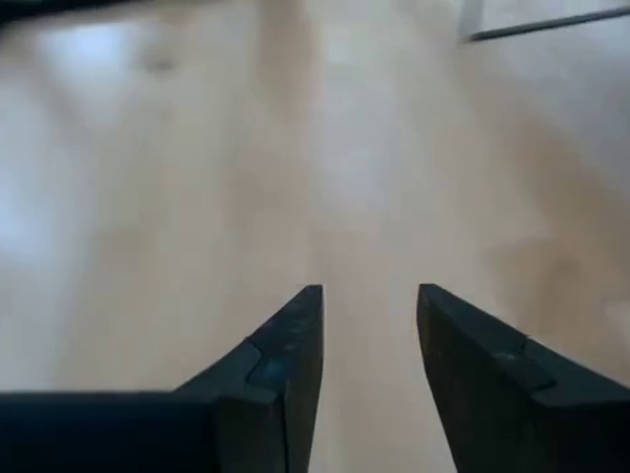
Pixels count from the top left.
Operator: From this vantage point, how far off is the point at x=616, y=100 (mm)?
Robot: roughly 321 mm
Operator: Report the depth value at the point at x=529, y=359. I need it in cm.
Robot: roughly 6.6 cm
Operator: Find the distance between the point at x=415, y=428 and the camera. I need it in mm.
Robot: roughly 189 mm
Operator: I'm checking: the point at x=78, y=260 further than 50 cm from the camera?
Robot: no
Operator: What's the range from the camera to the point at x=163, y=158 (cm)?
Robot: roughly 33.4 cm
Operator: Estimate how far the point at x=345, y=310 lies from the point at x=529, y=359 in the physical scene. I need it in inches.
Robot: roughly 6.6 in
